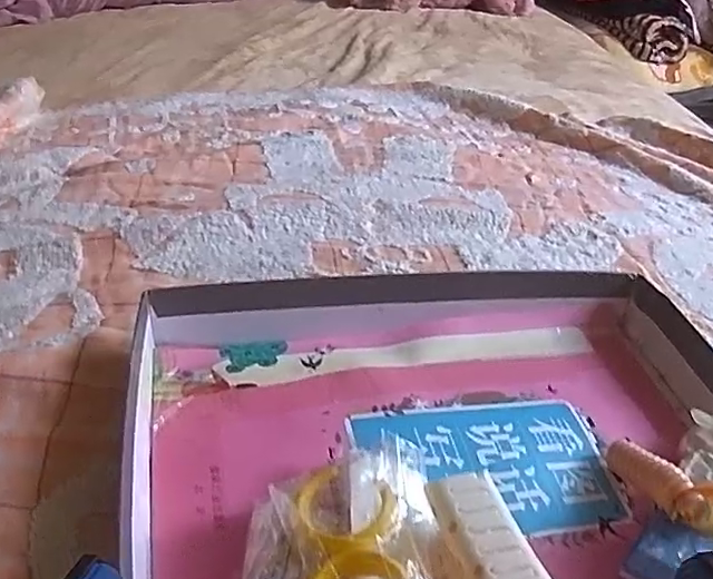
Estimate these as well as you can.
please estimate depth for the spot at (555, 241)
I need it in inches. No need to be exact.
Answer:
21 inches
Is the spot at (228, 314) at less than 20 inches from the camera? Answer yes or no.
Answer:
yes
What's the range from the camera to the spot at (367, 345), in inches? No need to be exact.
Answer:
15 inches
distance camera the spot at (396, 247)
I need it in inches. No need to be exact.
Answer:
19 inches
Find the distance between the spot at (165, 431) and the camera. I need it in inches. No need to be exact.
Answer:
12 inches
Depth of the spot at (21, 127) from the viewer, in inches? No need to be exact.
Answer:
26 inches
How far back from the lens is the spot at (207, 306), in inches? No need to be exact.
Answer:
14 inches
